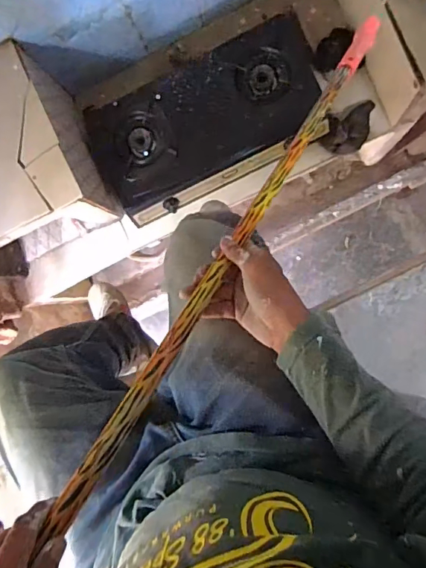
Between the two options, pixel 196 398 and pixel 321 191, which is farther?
pixel 321 191

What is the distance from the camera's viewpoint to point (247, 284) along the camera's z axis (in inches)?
18.61

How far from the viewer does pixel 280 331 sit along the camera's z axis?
45.6 centimetres

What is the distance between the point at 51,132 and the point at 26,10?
298 mm

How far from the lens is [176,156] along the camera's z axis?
137.7 centimetres

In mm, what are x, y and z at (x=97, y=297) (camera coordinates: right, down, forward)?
(-292, 33, 1130)

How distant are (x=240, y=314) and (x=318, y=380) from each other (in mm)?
119

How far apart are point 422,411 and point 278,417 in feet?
0.77

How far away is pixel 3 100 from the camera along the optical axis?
115.2 cm

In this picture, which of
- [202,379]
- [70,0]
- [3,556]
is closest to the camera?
[3,556]

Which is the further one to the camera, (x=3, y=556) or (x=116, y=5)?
(x=116, y=5)

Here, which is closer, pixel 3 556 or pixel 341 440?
pixel 3 556

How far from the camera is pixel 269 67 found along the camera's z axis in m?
1.33

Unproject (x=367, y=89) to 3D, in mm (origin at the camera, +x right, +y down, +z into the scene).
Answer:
(495, -622, 1438)

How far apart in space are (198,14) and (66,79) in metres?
0.46

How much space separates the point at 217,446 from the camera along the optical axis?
496 millimetres

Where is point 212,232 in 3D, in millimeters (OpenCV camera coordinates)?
(-1, -71, 612)

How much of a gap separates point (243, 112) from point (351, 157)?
0.74m

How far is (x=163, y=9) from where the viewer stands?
130.6 centimetres

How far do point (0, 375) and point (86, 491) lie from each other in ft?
1.01

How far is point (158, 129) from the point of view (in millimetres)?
1378

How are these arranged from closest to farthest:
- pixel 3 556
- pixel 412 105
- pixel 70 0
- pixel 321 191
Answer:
1. pixel 3 556
2. pixel 70 0
3. pixel 412 105
4. pixel 321 191

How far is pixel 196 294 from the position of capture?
48.4 cm
